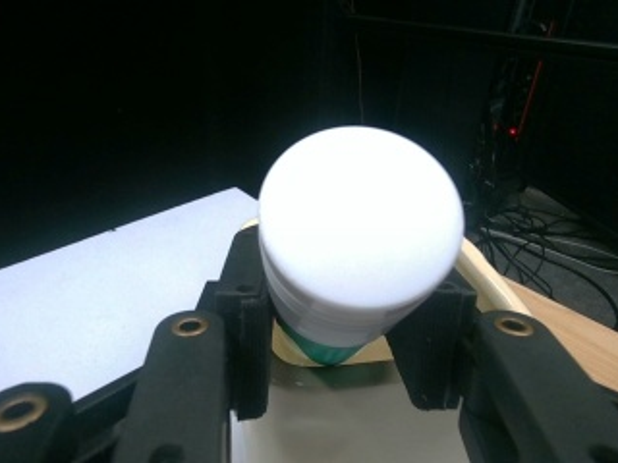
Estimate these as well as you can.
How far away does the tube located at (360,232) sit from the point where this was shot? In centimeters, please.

6.0 centimeters or so.

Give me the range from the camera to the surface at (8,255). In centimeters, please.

Its depth is about 88.3 centimeters.

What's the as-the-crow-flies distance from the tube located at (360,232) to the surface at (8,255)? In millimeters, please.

I get 1065 millimeters.

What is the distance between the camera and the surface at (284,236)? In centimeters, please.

The camera is 6.0 centimeters from the surface at (284,236).

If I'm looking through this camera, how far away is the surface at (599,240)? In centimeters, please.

About 170.9 centimeters from the camera.

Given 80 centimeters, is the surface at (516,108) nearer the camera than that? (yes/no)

No

